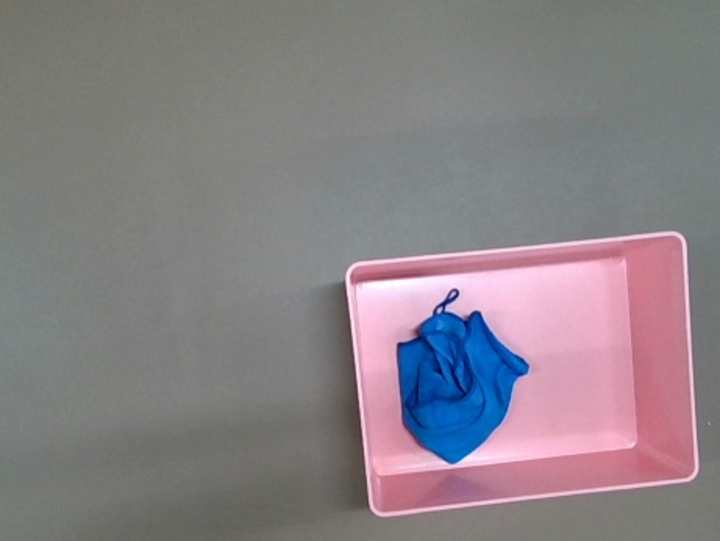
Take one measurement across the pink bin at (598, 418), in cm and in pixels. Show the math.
True size ≈ 33.1 cm
Edges: (358, 390), (690, 358)
Size in the image = √((690 - 358)² + (390 - 358)²) = 334 px
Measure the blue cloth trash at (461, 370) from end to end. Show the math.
True size ≈ 13.3 cm
Edges: (406, 426), (495, 338)
Size in the image = √((495 - 406)² + (426 - 338)²) = 125 px
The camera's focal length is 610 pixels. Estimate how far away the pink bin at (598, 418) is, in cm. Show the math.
Distance = focal length × true size / size in the image = 610 × 33.1 / 334 = 60.5 cm
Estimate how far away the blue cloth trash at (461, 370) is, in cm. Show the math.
Distance = focal length × true size / size in the image = 610 × 13.3 / 125 = 64.9 cm
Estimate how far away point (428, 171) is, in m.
0.64
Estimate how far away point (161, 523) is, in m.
0.67
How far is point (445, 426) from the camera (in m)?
0.63
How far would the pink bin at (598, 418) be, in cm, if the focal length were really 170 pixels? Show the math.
Distance = focal length × true size / size in the image = 170 × 33.1 / 334 = 16.8 cm
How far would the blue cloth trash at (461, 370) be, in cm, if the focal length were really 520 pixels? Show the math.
Distance = focal length × true size / size in the image = 520 × 13.3 / 125 = 55.3 cm
